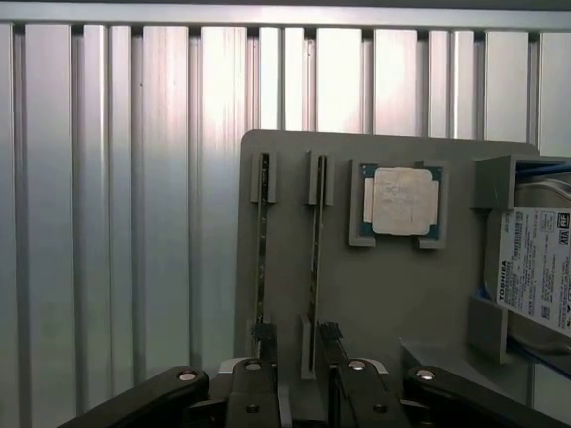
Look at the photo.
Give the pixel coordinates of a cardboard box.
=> This image doesn't seem to have a cardboard box in it.
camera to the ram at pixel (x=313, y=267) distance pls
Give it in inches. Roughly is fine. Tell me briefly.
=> 10 in from the camera.
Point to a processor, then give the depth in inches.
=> (x=403, y=199), 10 in
